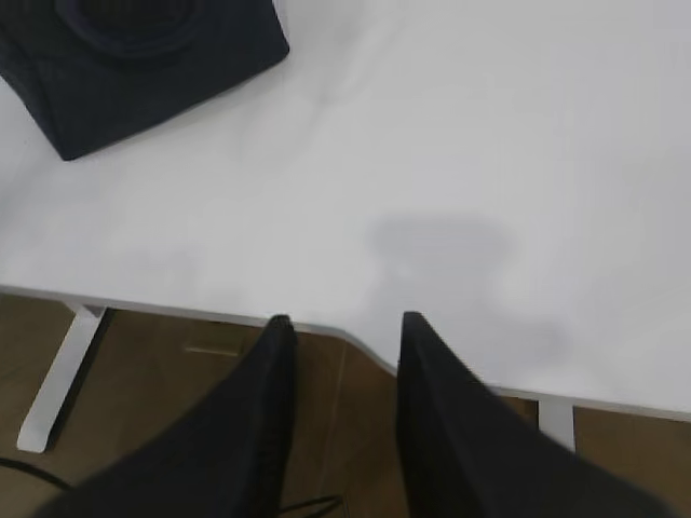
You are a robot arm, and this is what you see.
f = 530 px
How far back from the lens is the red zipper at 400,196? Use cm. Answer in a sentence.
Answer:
I can't find the red zipper in this picture.
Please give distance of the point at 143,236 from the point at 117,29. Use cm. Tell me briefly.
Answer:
15.6 cm
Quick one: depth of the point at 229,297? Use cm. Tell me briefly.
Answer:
Approximately 38.8 cm.
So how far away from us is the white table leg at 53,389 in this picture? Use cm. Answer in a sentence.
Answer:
Its depth is about 123.8 cm.
